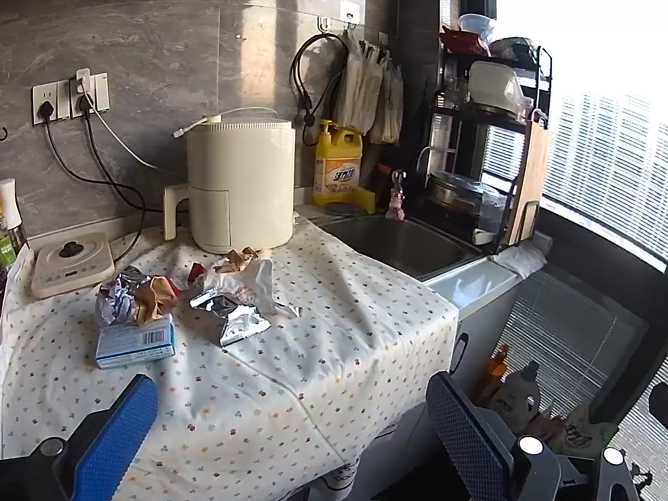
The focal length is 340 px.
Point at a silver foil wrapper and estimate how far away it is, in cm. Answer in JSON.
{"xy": [242, 317], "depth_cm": 44.1}
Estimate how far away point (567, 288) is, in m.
0.731
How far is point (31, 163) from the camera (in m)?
0.544
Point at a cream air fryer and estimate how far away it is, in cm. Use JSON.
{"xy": [240, 163], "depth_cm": 56.4}
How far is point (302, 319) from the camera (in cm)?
48.7
